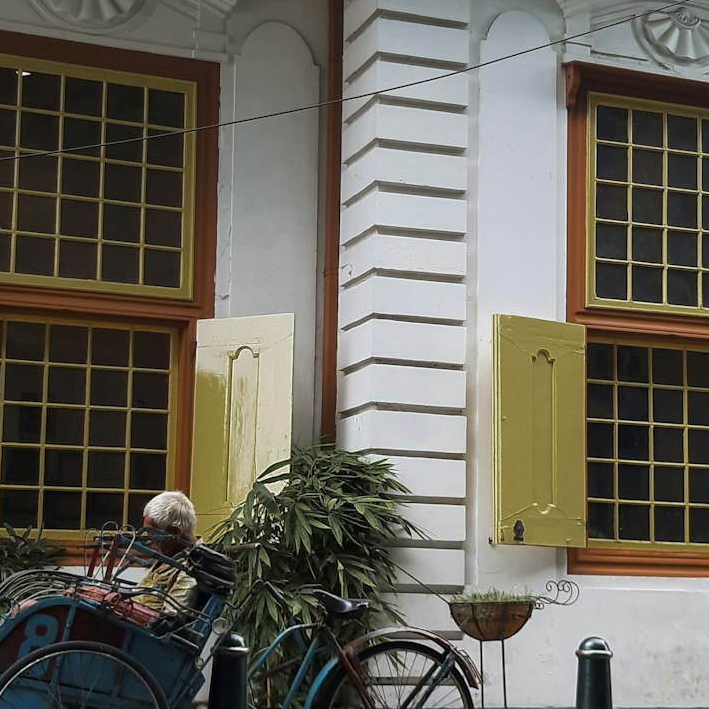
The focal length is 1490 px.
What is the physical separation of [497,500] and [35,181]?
14.0 feet

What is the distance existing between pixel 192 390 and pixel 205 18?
2970mm

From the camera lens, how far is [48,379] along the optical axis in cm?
1133

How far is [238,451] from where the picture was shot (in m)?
11.2

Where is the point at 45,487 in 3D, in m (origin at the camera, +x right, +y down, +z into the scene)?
(-2.31, 0.99, 11.17)

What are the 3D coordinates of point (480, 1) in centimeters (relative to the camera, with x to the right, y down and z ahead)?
(100, -281, 1201)

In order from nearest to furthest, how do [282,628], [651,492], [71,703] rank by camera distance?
[71,703] < [282,628] < [651,492]

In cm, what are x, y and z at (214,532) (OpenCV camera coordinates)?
(-103, 131, 1101)

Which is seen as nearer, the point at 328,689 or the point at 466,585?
the point at 328,689

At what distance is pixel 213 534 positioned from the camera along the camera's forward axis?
11.0m

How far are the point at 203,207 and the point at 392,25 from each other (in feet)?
6.65

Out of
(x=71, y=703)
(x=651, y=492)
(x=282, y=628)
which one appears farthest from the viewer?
(x=651, y=492)

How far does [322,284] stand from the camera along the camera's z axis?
11986 mm

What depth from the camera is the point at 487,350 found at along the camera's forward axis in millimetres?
11507

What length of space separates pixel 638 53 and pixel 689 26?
53 cm

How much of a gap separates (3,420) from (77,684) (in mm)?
4996

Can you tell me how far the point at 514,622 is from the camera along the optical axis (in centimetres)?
1003

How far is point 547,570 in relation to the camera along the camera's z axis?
11.4 meters

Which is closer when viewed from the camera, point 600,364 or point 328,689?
point 328,689

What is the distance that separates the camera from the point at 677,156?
491 inches

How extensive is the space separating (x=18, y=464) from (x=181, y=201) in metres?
2.41

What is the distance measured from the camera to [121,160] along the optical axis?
38.3 ft

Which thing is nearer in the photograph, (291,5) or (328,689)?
(328,689)
